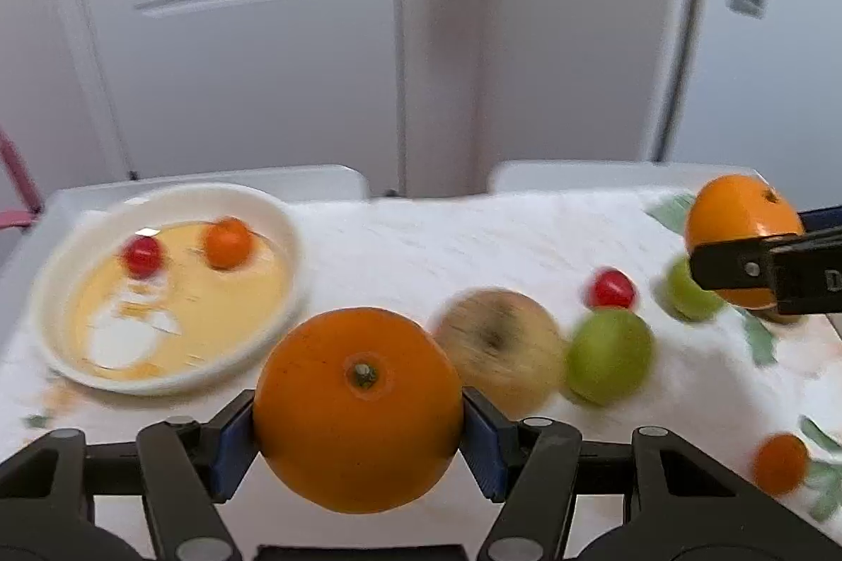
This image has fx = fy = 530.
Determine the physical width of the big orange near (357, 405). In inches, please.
Around 2.0 in.
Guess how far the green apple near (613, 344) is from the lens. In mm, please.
Around 252 mm.
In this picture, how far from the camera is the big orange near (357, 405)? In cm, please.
Around 11.8 cm.
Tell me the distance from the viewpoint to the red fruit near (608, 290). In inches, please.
Around 12.5 in.
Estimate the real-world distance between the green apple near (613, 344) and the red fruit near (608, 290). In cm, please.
Around 7.7 cm.
